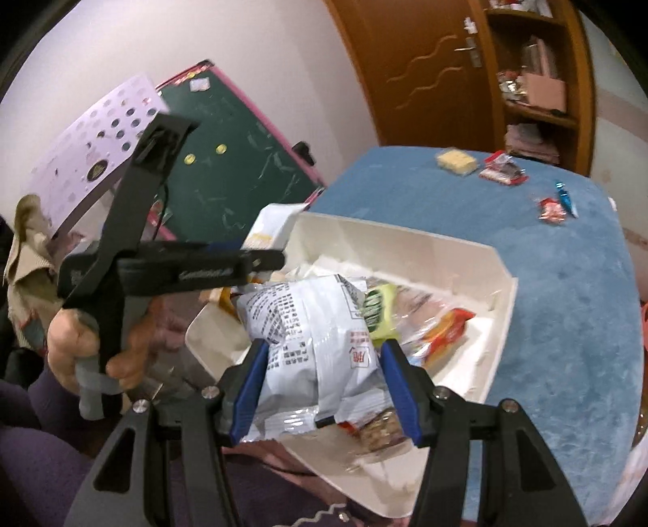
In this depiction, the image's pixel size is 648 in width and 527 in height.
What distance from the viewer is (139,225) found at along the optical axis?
0.339ft

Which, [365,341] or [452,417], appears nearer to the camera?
[452,417]

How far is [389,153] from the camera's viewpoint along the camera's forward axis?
583mm

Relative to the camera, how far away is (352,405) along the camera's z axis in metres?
0.107

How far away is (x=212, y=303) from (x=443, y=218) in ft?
1.216

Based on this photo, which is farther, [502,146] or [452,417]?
[502,146]

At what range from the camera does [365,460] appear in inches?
7.71

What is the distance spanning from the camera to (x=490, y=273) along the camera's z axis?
0.216 meters

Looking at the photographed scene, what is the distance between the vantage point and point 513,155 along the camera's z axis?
0.817 metres

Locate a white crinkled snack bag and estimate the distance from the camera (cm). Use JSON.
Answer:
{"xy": [308, 324], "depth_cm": 11.3}

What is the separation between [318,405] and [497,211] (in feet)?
1.344

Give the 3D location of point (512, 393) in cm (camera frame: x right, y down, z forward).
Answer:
(19.2, 11.6, 17.8)

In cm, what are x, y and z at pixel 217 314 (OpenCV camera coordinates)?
(-14.0, 4.6, 30.1)

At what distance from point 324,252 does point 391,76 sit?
149.9 cm

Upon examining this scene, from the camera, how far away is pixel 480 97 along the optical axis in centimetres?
91.5

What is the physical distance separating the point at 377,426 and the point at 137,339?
206mm

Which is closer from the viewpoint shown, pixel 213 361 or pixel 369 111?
pixel 213 361

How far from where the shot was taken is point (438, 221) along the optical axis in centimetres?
36.6
